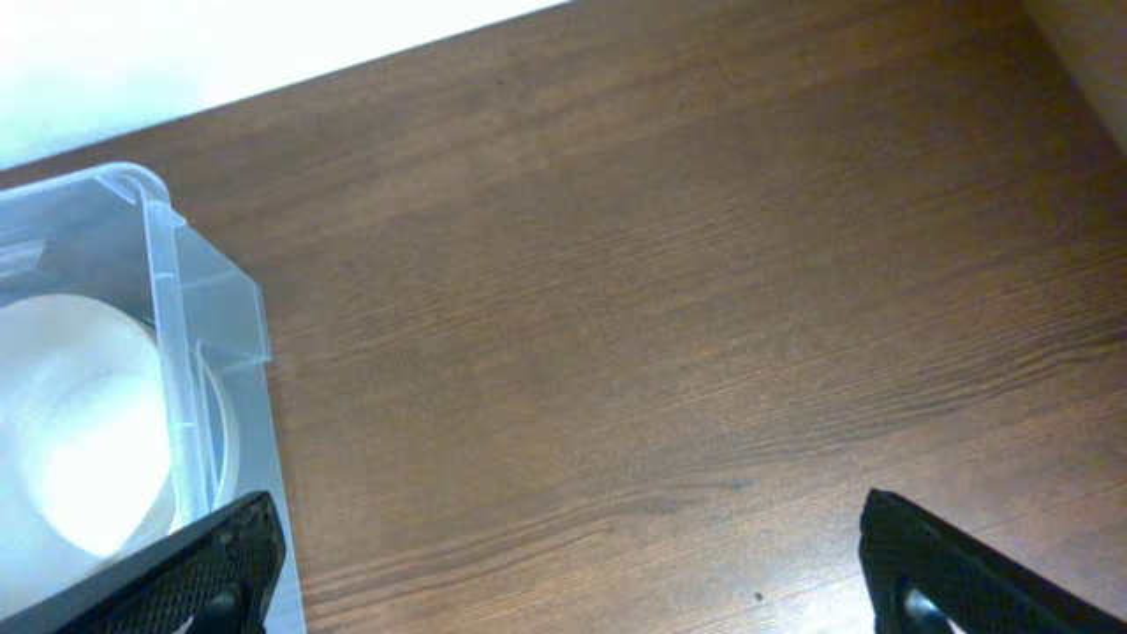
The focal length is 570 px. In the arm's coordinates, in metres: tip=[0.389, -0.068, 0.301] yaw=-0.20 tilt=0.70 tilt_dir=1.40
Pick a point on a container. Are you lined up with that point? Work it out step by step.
Container: at (99, 243)
Going straight down, the gripper lands at: (570, 488)
Error right in the image: about -0.279 m
Error up in the image: about 0.136 m
Image right, in the arm's axes = (cos(yaw), sin(yaw)) = (cos(-0.20), sin(-0.20)) = (0.980, -0.199)
Image up, in the arm's axes = (-sin(yaw), cos(yaw)) = (0.199, 0.980)
Move = error right * image right + error up * image up = -0.279 * (0.980, -0.199) + 0.136 * (0.199, 0.980) = (-0.246, 0.189) m
Target = tip + move = (0.389, -0.068) + (-0.246, 0.189) = (0.143, 0.121) m
Distance to move = sqrt((-0.246)^2 + 0.189^2) = 0.310 m
Lined up (within 0.02 m)? 0.310 >= 0.02, so no
